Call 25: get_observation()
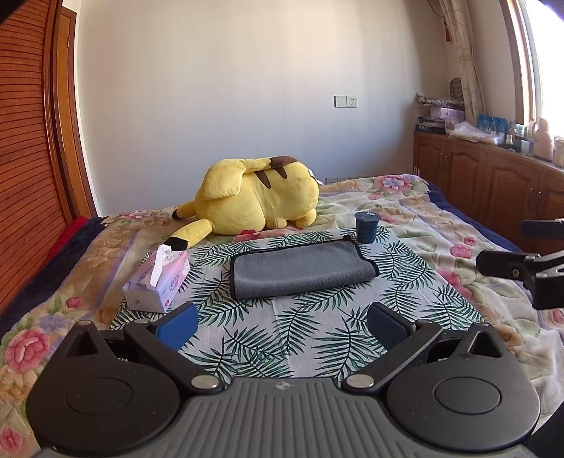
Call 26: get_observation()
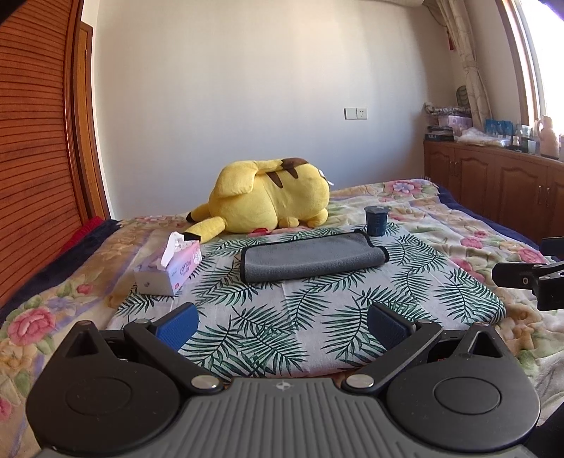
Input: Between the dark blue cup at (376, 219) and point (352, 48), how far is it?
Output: approx. 1542 mm
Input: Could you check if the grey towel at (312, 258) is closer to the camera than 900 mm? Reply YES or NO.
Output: YES
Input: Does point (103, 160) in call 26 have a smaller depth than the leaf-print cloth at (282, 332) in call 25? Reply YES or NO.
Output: NO
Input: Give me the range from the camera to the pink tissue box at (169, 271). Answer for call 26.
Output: approx. 425 mm
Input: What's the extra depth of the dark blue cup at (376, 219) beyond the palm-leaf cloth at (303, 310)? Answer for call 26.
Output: approx. 225 mm
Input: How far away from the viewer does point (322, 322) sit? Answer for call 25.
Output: approx. 397 mm
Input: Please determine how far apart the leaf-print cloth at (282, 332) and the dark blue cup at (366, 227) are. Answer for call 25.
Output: approx. 342 mm
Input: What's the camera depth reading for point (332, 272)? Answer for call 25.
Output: approx. 490 mm
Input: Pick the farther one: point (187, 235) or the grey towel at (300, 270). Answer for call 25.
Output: point (187, 235)
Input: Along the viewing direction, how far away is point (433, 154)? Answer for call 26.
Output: approx. 1591 mm
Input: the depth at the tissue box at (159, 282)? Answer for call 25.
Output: approx. 425 mm
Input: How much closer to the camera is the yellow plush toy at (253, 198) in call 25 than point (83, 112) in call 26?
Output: 481 mm
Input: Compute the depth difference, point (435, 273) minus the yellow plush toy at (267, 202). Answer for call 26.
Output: approx. -321 mm
